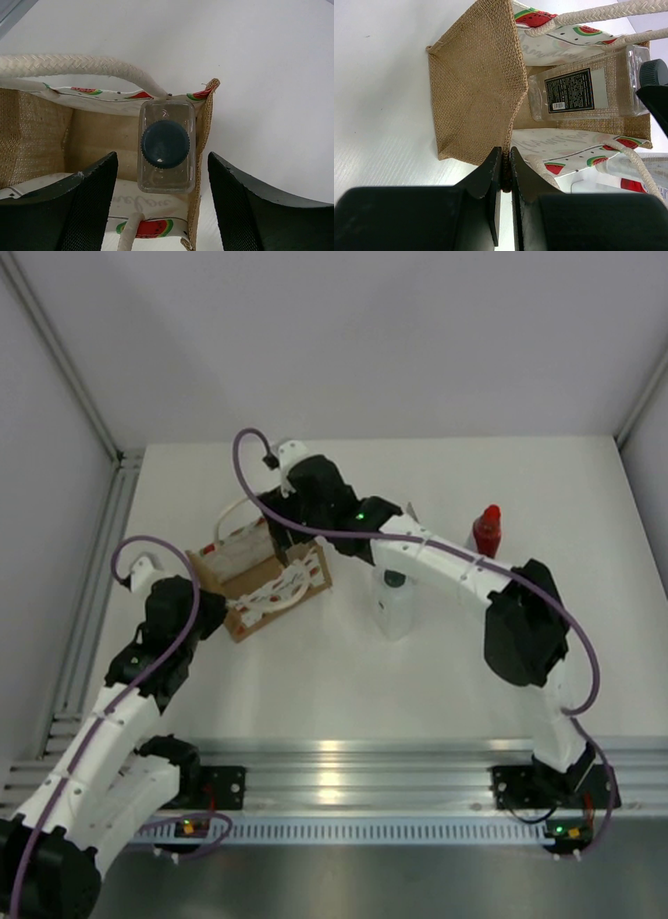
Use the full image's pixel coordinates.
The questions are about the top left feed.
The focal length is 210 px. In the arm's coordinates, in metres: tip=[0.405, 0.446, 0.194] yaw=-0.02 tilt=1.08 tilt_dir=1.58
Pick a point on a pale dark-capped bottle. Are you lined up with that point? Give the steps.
Pale dark-capped bottle: at (166, 146)
Going straight down, the gripper lands at: (161, 155)
Gap right in the picture ≈ 0.003 m
Gap up in the picture ≈ 0.005 m
Picture right, in the arm's axes = (cos(yaw), sin(yaw)) = (cos(-0.02), sin(-0.02)) = (1.000, -0.020)
Picture up, in the arm's axes = (-sin(yaw), cos(yaw)) = (0.020, 1.000)
Move = gap right × picture right + gap up × picture up = 0.003 × (1.000, -0.020) + 0.005 × (0.020, 1.000) = (0.003, 0.005) m
Goal = tip + move = (0.405, 0.446) + (0.003, 0.005) = (0.408, 0.451) m
Length of the move = √(0.003² + 0.005²) = 0.006 m
Lined up (within 0.02 m)? 0.006 < 0.02, so yes
